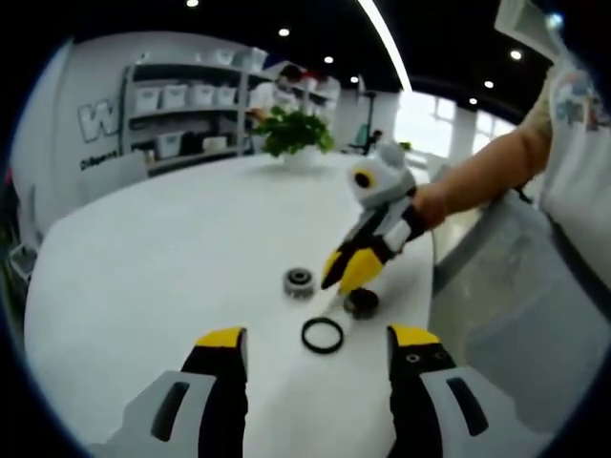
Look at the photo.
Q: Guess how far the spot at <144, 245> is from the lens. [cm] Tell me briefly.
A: Estimated at 30.2 centimeters.
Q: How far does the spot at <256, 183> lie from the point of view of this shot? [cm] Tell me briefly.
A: Estimated at 67.5 centimeters.
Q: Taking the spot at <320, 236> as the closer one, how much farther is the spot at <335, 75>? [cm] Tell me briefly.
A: Around 326.0 centimeters deeper.
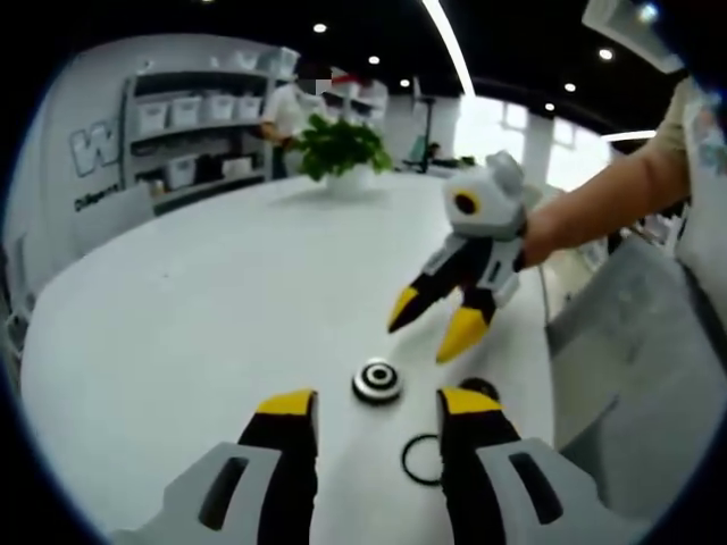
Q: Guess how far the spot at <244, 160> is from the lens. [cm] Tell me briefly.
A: Estimated at 194.9 centimeters.
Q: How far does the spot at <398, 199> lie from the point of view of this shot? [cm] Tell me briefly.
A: Estimated at 83.0 centimeters.
